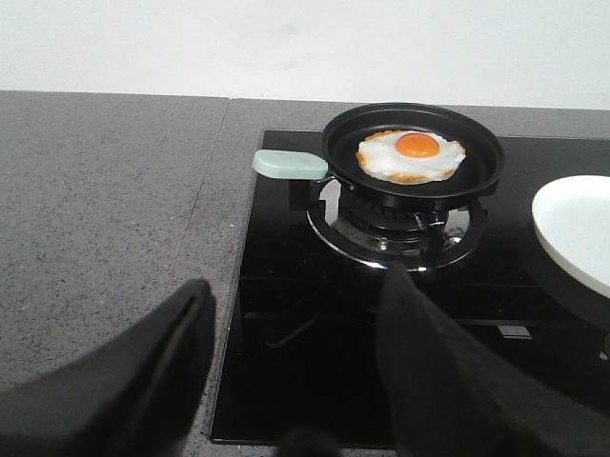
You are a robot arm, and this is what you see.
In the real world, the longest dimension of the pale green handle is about 6.1 cm.
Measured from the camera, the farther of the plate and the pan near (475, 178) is the plate.
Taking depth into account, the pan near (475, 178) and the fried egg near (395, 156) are 7.3 cm apart.
